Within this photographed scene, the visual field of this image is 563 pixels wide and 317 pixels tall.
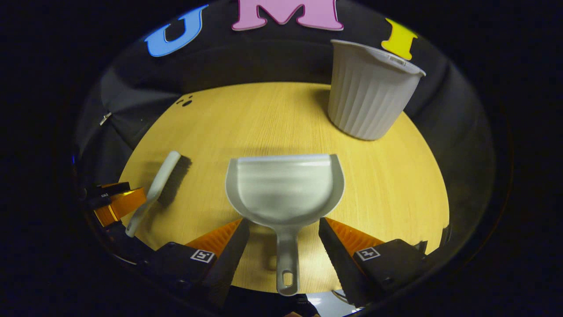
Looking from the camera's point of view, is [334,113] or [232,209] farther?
[334,113]

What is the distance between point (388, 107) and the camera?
0.185 meters

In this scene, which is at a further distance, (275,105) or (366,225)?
(275,105)

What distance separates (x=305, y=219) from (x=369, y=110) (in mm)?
243

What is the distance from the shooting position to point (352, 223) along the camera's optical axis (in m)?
0.181

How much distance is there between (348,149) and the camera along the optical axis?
268mm

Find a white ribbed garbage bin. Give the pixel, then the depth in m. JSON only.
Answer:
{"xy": [367, 90], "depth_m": 0.180}

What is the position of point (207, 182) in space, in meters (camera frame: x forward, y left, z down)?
(0.234, 0.139, 0.044)

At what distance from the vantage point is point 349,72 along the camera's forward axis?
17.8 cm

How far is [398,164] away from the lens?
0.786 ft

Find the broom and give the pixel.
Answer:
(160,185)

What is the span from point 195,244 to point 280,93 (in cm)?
47.7

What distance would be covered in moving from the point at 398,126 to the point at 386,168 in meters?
0.226

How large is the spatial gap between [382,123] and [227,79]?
0.572 metres

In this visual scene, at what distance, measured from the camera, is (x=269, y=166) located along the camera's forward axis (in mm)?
231

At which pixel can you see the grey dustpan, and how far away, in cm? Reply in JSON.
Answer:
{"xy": [283, 187], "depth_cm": 21.9}

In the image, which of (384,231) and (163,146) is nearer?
(384,231)

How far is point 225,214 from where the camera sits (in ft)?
0.653

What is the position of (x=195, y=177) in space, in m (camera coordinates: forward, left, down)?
(0.241, 0.172, 0.035)

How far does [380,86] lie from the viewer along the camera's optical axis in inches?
6.18
